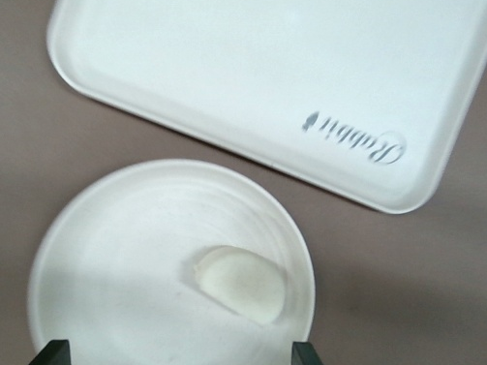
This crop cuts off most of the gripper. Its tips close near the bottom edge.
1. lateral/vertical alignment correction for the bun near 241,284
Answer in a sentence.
It needs 3.7 cm right and 0.7 cm up.
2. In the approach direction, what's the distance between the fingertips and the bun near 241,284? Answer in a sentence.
The bun near 241,284 is 11.3 cm ahead.
